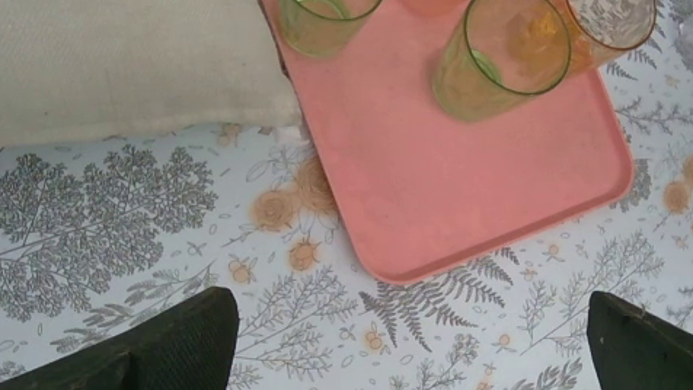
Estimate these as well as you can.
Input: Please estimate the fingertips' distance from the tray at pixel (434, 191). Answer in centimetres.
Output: 30.9 cm
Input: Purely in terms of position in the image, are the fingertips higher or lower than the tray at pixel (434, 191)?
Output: lower
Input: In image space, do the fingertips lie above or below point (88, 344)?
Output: above
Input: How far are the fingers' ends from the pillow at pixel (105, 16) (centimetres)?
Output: 23.9 cm
